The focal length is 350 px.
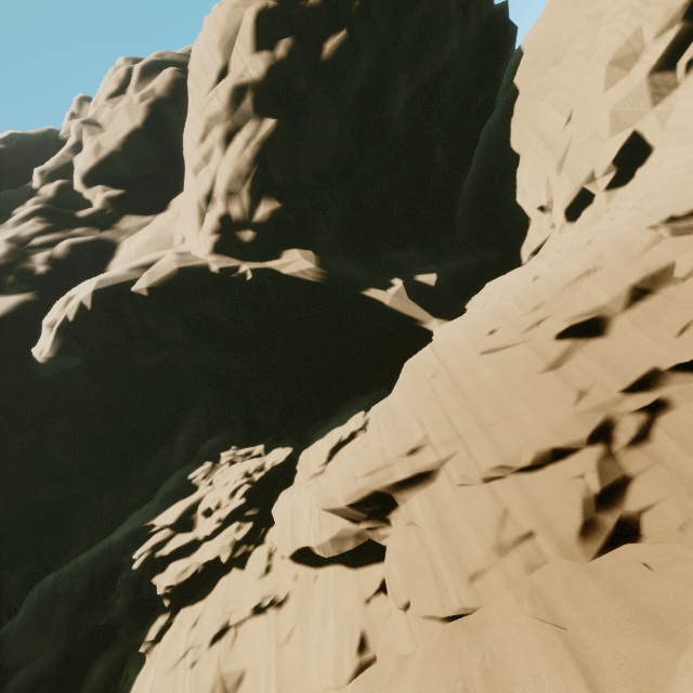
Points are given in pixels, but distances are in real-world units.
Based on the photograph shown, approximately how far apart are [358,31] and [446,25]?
652cm

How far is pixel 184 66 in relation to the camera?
35562 millimetres

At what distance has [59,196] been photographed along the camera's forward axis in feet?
119

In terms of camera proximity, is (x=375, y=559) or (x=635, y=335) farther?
(x=375, y=559)

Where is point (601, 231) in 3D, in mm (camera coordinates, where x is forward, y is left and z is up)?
(10266, -7555, 3417)

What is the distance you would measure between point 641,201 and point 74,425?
28255mm

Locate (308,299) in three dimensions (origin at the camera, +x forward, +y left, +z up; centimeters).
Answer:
(1958, 217, 266)

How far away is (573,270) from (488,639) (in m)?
8.86

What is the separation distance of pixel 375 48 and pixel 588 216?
1803 cm

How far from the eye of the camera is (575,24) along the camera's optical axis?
49.4 feet

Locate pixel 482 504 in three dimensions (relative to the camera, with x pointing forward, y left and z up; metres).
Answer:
(8.19, -3.21, -3.72)

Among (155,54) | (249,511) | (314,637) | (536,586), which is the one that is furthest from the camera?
(155,54)

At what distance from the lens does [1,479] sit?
20.7 metres

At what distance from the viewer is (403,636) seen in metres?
8.74

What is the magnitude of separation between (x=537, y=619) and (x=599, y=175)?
50.8 feet

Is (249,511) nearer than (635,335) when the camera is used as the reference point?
No

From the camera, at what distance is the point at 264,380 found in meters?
20.7

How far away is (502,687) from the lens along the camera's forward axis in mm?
3666

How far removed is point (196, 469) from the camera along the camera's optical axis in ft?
58.2

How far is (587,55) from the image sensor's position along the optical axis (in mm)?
13211

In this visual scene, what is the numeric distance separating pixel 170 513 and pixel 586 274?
1855cm

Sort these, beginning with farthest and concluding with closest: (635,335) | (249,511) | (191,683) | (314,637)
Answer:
(249,511) → (191,683) → (314,637) → (635,335)

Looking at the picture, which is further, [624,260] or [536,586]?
[624,260]
